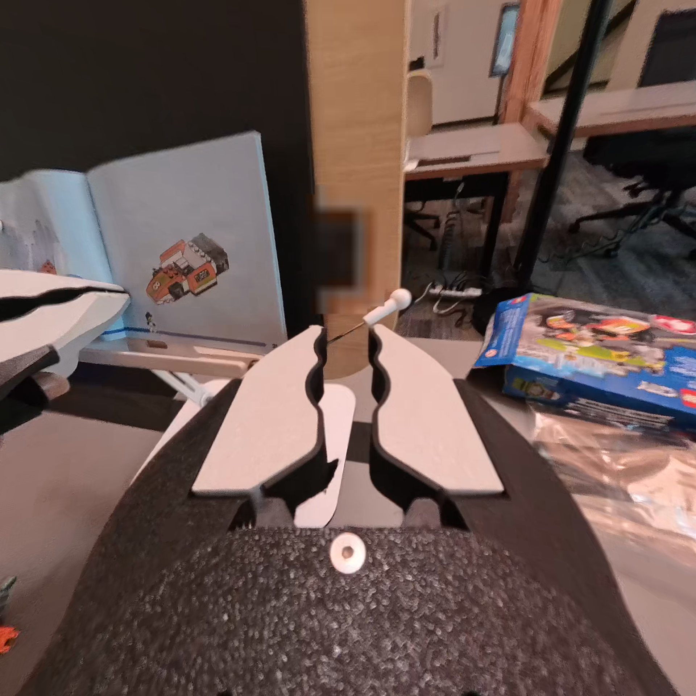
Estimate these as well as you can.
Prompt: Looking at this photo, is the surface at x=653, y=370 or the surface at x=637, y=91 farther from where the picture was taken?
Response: surface at x=637, y=91

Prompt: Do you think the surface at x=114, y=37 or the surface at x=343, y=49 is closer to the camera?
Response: surface at x=343, y=49

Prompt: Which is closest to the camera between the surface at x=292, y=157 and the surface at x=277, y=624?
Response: surface at x=277, y=624

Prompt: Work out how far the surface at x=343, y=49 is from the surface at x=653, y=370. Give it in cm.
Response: 35.9

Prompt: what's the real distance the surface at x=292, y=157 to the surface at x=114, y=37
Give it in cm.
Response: 11.0

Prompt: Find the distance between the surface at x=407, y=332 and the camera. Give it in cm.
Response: 149.9

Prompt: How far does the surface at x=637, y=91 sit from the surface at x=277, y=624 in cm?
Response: 226.6

